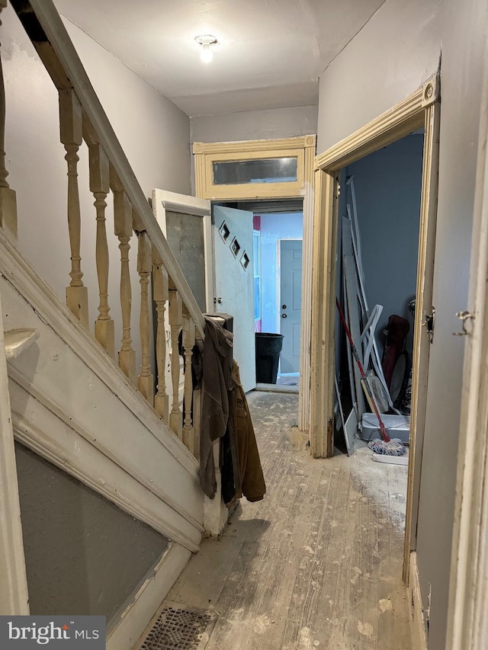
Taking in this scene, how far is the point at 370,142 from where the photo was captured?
7.29 feet

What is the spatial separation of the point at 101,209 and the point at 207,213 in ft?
8.00

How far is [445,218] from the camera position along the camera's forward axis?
4.53 feet

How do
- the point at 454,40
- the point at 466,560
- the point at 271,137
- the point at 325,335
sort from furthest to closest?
the point at 271,137, the point at 325,335, the point at 454,40, the point at 466,560

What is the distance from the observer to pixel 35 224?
2018 millimetres

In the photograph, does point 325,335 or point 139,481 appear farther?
point 325,335

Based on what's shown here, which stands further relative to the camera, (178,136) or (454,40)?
(178,136)

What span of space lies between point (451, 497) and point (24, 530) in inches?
42.8

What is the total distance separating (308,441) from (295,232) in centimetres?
382

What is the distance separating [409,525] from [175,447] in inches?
41.9

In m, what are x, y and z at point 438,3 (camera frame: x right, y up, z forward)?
(0.72, 1.19, 1.58)

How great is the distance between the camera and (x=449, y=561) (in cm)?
100

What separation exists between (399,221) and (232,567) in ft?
11.1

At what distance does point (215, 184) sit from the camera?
3723mm

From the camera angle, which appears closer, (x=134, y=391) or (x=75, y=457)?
(x=75, y=457)

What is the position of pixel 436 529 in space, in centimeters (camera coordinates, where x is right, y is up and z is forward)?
(57, -61, 127)

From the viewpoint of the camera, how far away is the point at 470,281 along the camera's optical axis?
798 millimetres

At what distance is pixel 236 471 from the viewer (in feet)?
7.11

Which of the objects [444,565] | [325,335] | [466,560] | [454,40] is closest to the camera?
[466,560]

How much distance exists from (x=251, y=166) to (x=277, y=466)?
2462mm

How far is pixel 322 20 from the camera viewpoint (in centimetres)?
220

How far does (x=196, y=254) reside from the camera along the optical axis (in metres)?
3.62

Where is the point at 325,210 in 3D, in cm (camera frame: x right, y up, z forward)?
(55, 77, 288)
